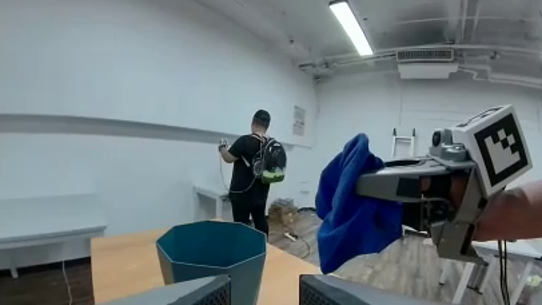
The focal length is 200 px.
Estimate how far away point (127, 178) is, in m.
1.966
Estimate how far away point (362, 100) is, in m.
3.813
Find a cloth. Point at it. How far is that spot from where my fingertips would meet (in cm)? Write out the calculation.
Where the fingertips would meet: pixel (278, 271), depth: about 11.0 cm
Cloth: pixel (355, 206), depth: about 21.8 cm
Ahead = object depth - fingertip depth = 21.8 - 11.0 = 10.8 cm
Right of the fingertips: about 9.6 cm
Down from the fingertips: about -2.1 cm
Total distance = sqrt(ahead^2 + right^2 + down^2) = sqrt(10.8^2 + 9.6^2 + (-2.1)^2) = 14.6 cm
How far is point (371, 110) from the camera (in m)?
3.710
